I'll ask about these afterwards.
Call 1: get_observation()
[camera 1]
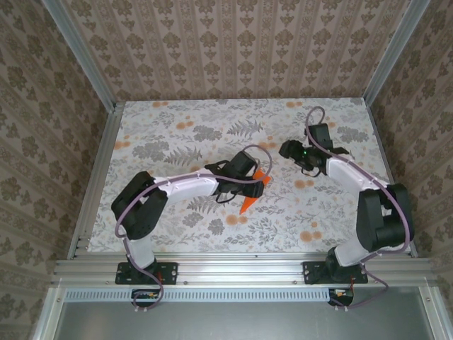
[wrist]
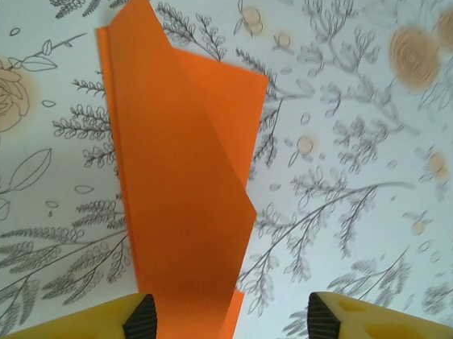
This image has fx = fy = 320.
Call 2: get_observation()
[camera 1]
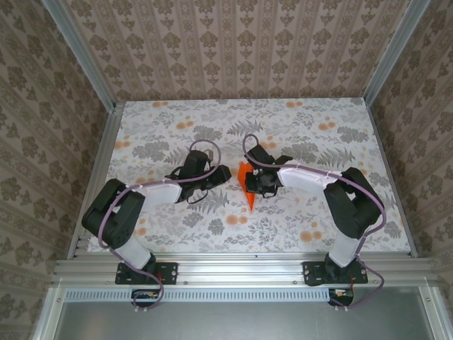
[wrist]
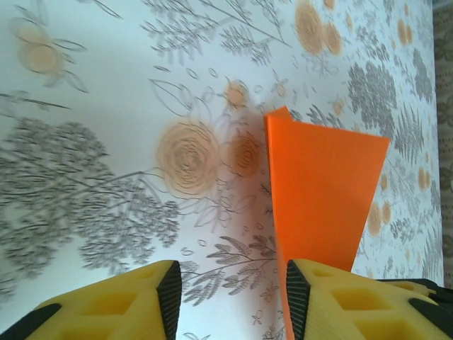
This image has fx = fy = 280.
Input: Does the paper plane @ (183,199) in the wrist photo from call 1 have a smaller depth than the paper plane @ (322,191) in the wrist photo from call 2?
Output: Yes
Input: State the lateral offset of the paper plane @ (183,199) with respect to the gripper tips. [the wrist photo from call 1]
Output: Left by 1.8 cm
